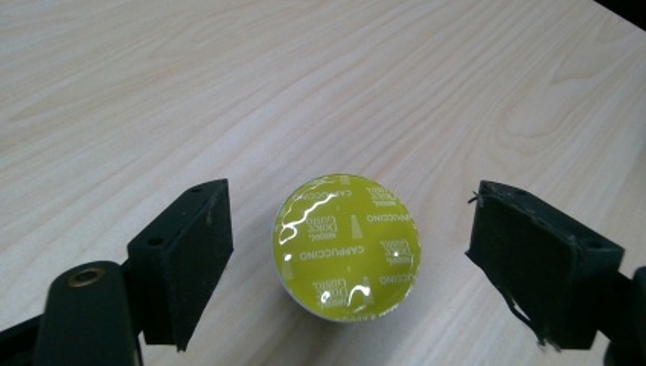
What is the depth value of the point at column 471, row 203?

7.0 inches

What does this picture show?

It shows a yellow-green foil-topped cappuccino capsule on a light wood-grain surface between two black gripper fingers.

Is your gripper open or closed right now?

My gripper is open.

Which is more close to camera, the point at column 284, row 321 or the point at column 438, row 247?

the point at column 284, row 321

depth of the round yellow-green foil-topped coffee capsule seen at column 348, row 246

4.5 inches

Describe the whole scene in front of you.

A round coffee capsule with a shiny yellow-green foil top printed with white text sits on a pale wood-grain surface. Two black gripper fingers reach in from the left and right sides, with the capsule between them.

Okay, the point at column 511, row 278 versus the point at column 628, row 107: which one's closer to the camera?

the point at column 511, row 278

